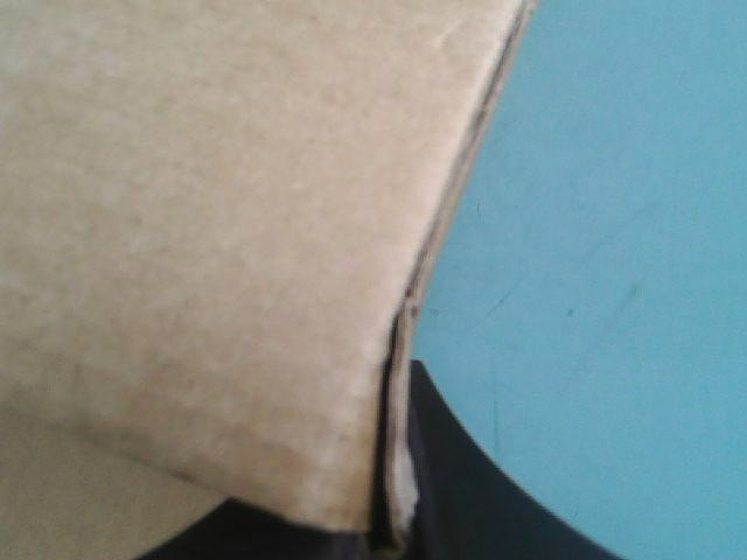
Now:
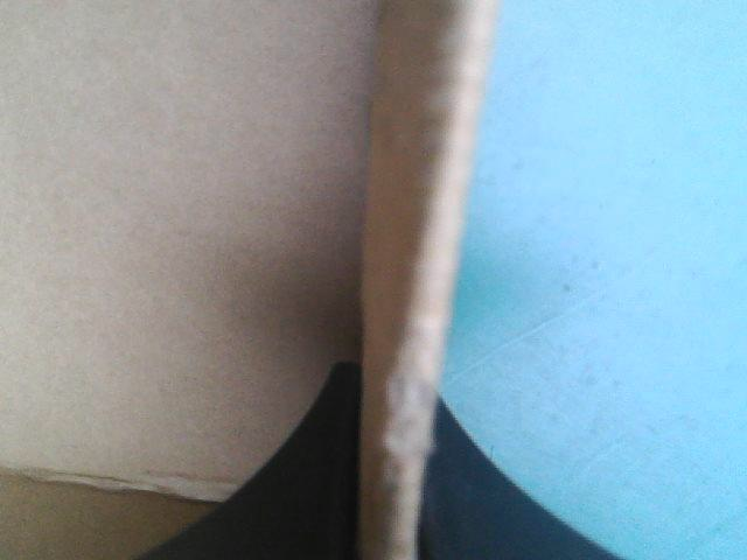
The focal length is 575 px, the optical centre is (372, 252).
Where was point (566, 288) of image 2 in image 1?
[509, 118]
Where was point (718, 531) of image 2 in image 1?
[608, 246]
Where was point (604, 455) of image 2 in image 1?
[539, 203]
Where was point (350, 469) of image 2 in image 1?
on the gripper
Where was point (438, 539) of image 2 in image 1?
on the gripper
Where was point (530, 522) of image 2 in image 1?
on the gripper
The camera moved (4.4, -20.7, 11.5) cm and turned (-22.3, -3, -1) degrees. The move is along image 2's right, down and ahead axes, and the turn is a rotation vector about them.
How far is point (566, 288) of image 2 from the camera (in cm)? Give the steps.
Match in image 1: (509, 118)
Lens distortion: small
Without the rotation = (509, 118) rotated by (22.3, 3, 1) degrees = (577, -158)
Parallax in y = -158 - 288 = -446 px
Pixels from centre = -158 - 252 = -410 px
Depth = (focal length * move down - pixels from centre * move ahead) / parallax = (575 * (-20.7) - (-410) * 11.5) / (-446) = (-11902.5 - (-4715)) / (-446) = -7187.5 / (-446) = 16.1 cm
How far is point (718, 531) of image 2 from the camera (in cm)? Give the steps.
Match in image 1: (608, 246)
Lens distortion: small
Without the rotation = (608, 246) rotated by (22.3, 3, 1) degrees = (668, 11)
Parallax in y = 11 - 531 = -520 px
Pixels from centre = 11 - 252 = -241 px
Depth = (focal length * move down - pixels from centre * move ahead) / parallax = (575 * (-20.7) - (-241) * 11.5) / (-520) = (-11902.5 - (-2771.5)) / (-520) = -9131 / (-520) = 17.6 cm
